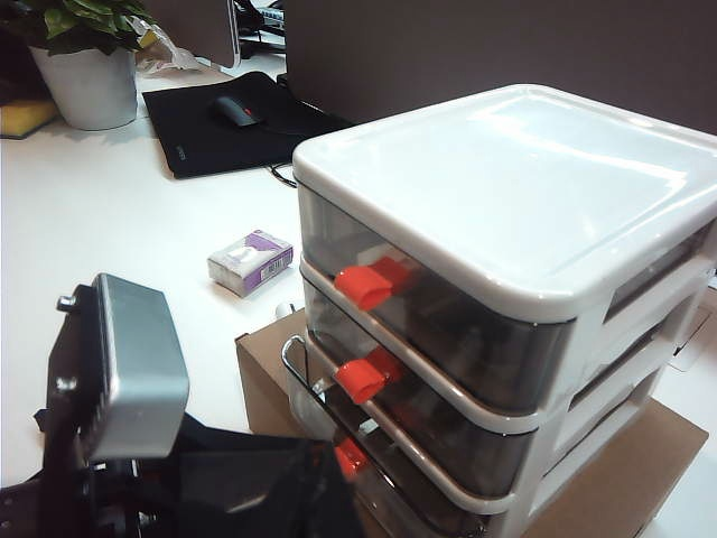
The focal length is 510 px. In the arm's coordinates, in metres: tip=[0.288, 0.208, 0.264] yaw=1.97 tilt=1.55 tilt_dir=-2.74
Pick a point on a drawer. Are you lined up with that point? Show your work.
Drawer: at (476, 345)
Spot straight below the gripper: below the image
Offset right in the image ~ 0.046 m
Offset up in the image ~ 0.066 m
Image right, in the arm's axes = (cos(yaw), sin(yaw)) = (cos(1.97), sin(1.97)) = (-0.389, 0.921)
Image up, in the arm's axes = (-sin(yaw), cos(yaw)) = (-0.921, -0.389)
Move = offset right * image right + offset up * image up = 0.046 * (-0.389, 0.921) + 0.066 * (-0.921, -0.389) = (-0.079, 0.017) m
Target = tip + move = (0.288, 0.208) + (-0.079, 0.017) = (0.209, 0.225) m
Distance to move = sqrt((-0.079)**2 + 0.017**2) = 0.081 m
Lined up (within 0.02 m)? 0.081 >= 0.02, so no
